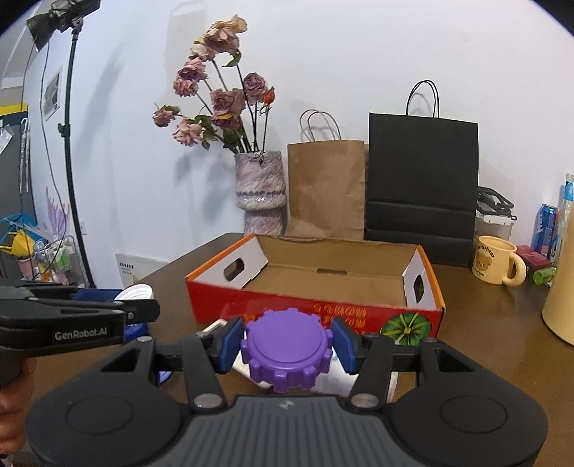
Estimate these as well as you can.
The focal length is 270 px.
How far is the surface at <421, 218> from where the picture was taken (inches)? A rough figure will do. -> 21
Need depth of the surface at <398, 175> from the camera. Give it in inches. A rough figure will do. -> 20
Which lies at the greater depth: the surface at <478, 202> or the purple ridged lid at pixel <287, 350>? -> surface at <478, 202>
Which is closer to where the photo was taken from, the surface at <466, 292> or the surface at <361, 196>? -> surface at <466, 292>
